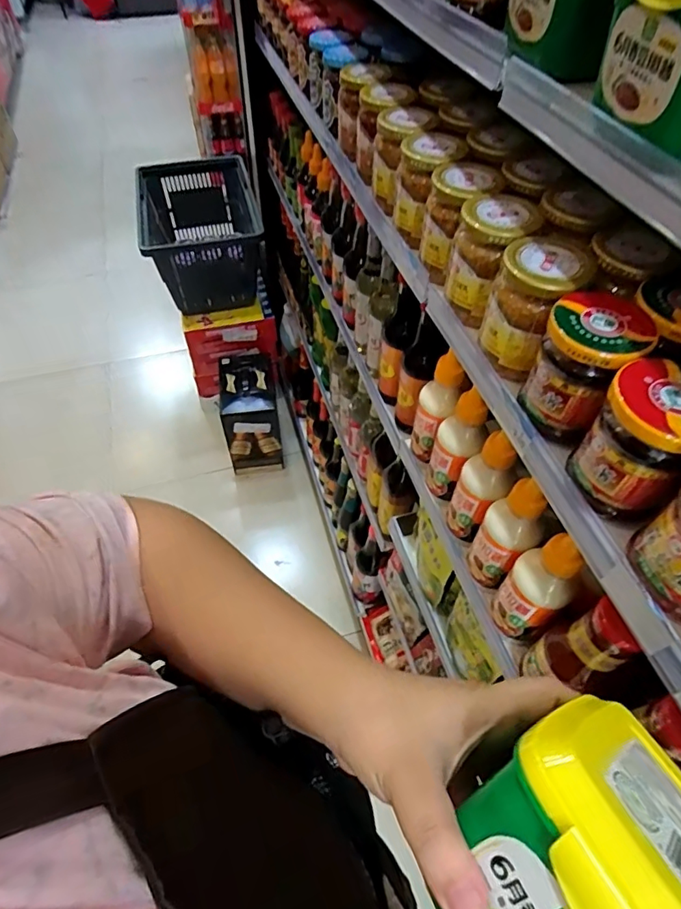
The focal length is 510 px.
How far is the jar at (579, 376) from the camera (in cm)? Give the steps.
Edge pixels: (635, 302), (534, 425)
Physical span ≈ 11.0 cm
Span in the image = √((635 - 534)² + (425 - 302)²) = 159 px
Distance from the camera = focal length × physical span / span in the image = 510 × 11.0 / 159 = 35.3 cm
